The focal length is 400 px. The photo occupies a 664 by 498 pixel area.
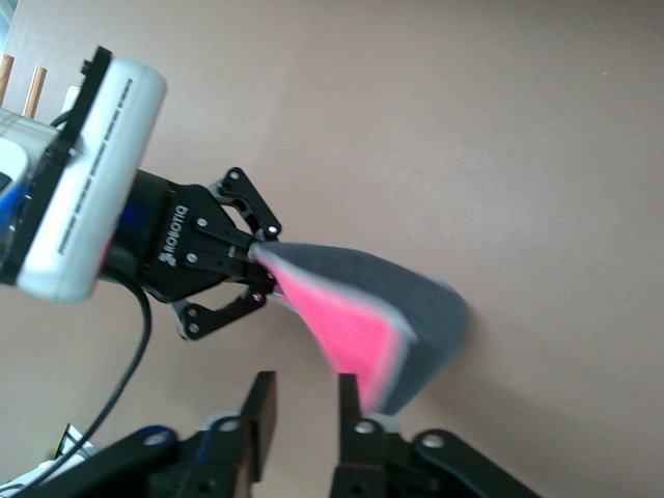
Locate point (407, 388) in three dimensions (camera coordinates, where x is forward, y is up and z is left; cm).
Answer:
(21.4, -7.4, -3.9)

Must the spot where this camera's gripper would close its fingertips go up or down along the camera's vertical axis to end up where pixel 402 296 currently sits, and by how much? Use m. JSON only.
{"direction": "up", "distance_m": 0.032}

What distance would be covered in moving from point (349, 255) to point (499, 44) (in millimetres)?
363

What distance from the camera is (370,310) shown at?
211 millimetres

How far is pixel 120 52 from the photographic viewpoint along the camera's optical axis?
0.751 metres

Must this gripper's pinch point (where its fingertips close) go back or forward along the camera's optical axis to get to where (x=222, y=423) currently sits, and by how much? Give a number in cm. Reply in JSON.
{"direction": "back", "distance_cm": 4.6}

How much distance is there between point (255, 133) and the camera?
1.968 feet

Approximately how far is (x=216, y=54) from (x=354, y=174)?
0.333m

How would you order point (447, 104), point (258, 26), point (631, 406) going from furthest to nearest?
point (258, 26) > point (447, 104) > point (631, 406)

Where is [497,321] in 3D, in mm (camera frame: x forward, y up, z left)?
(437, -77, -178)

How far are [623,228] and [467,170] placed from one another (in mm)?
166

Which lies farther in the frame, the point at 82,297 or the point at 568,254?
the point at 568,254

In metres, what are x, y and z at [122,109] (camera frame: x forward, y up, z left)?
(0.191, 0.068, 0.102)

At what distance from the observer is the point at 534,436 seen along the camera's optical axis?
41.1 cm

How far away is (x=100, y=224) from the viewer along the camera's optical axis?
0.616ft

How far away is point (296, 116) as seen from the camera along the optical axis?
0.572m

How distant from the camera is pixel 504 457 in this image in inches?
16.57

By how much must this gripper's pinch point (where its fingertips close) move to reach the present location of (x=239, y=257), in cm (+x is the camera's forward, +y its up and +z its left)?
(10.8, 5.5, 5.4)

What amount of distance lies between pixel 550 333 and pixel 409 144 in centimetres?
26.8

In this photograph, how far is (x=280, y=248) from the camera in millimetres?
261

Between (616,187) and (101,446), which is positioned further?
(101,446)

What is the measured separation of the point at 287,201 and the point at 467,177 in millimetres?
241

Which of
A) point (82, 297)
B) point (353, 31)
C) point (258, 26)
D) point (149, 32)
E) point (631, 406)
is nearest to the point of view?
point (82, 297)

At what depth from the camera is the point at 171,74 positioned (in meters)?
0.688

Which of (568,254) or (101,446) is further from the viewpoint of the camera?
(101,446)

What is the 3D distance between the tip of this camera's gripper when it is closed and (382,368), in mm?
55

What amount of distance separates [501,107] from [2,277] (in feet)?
1.554
